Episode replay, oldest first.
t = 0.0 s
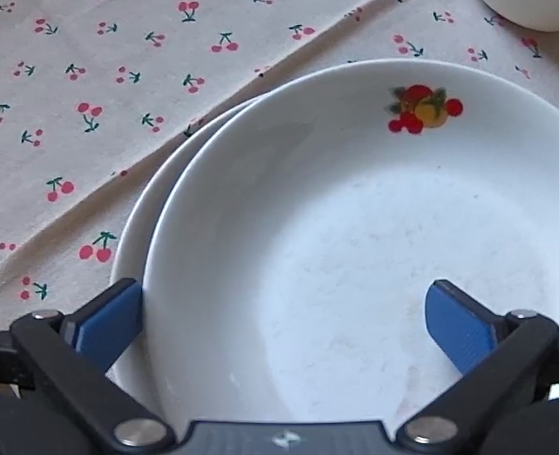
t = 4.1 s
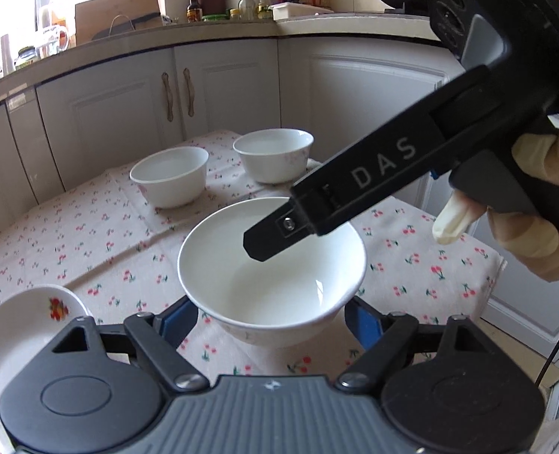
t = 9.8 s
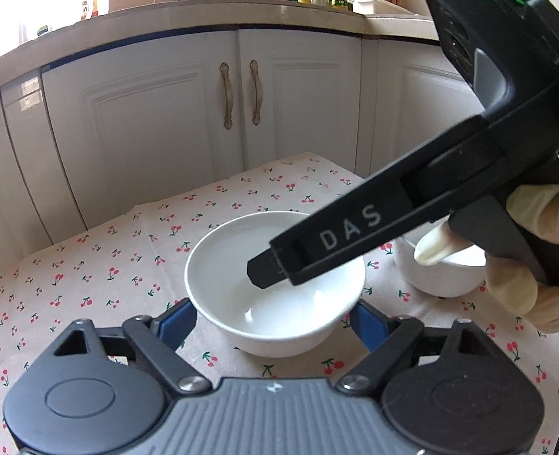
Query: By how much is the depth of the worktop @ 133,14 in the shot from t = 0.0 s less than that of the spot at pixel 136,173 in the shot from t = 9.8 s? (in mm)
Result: 230 mm
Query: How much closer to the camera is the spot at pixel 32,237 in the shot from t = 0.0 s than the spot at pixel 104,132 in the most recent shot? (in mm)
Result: 212 mm
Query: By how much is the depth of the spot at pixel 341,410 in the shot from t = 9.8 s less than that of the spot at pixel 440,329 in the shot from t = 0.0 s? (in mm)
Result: 89 mm
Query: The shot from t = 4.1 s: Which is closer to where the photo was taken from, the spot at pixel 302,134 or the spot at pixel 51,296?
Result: The spot at pixel 51,296
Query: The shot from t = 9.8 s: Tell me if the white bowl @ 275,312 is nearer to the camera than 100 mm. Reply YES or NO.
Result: NO
